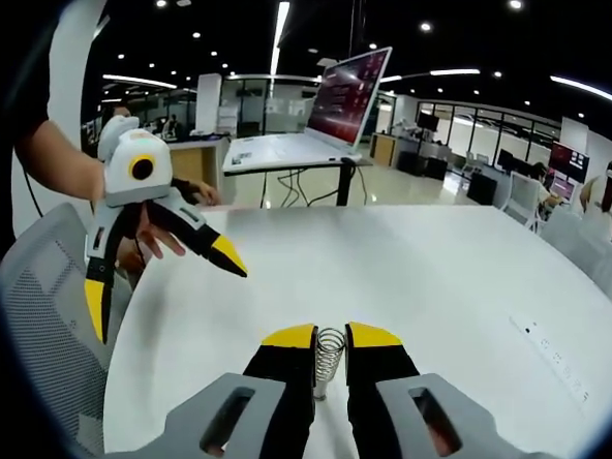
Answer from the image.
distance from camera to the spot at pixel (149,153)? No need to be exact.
about 150 mm
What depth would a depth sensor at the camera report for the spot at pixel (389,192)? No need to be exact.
about 3218 mm
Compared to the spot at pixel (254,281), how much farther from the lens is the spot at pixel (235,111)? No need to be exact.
about 4616 mm
